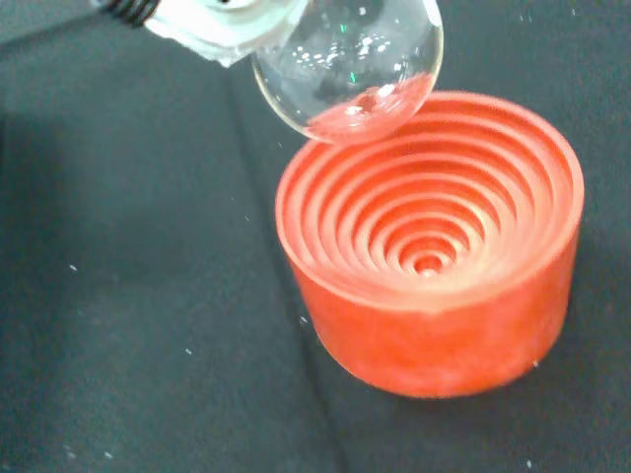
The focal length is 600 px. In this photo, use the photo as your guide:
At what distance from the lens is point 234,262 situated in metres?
0.250

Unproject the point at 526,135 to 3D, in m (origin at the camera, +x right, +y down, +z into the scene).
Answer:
(0.067, -0.033, 0.196)

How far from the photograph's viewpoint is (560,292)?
0.597 ft

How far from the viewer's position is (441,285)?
7.08 inches

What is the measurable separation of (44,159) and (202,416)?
0.191m

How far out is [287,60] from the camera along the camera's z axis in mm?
182

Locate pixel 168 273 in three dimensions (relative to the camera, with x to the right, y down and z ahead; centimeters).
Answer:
(-6.3, 1.5, 25.3)

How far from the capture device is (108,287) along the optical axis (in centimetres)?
25.5

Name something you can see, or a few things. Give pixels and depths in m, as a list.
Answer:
- stand (434, 246): 0.213 m

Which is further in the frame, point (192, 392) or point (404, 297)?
point (192, 392)

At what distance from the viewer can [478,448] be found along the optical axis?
0.181 meters

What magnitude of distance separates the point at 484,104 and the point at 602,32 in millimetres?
144

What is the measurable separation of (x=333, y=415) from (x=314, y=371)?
18 millimetres

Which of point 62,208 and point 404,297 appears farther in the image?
point 62,208

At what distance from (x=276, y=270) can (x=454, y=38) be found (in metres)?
0.171

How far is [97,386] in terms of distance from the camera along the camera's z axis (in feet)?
0.731

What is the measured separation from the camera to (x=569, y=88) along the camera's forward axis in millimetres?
280

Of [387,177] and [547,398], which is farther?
[387,177]
